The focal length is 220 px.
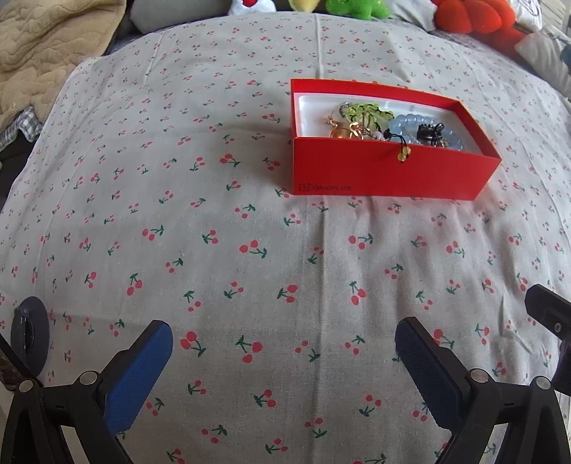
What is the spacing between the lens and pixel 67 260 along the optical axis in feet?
0.596

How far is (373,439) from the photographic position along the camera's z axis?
0.356ft

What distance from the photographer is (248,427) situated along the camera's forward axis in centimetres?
11.7

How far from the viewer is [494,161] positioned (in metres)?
0.163

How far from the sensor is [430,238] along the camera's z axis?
0.184 meters

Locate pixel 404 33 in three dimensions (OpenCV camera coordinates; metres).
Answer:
(0.228, -0.398, 0.349)

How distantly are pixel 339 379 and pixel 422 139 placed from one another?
19.9 cm

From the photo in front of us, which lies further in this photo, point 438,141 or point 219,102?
point 219,102

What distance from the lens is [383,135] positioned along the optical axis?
188mm

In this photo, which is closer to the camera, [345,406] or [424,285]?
[345,406]

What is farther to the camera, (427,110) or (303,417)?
(427,110)

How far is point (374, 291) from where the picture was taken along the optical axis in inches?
6.50

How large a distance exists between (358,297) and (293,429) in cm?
9.1

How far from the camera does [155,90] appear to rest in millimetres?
320

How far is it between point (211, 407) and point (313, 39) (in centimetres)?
49.7

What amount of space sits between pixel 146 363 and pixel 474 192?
0.270 metres

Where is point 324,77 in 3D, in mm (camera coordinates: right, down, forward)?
(50, -212, 294)

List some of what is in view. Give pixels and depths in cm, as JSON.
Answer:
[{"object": "bedspread", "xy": [249, 250], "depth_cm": 18.1}]
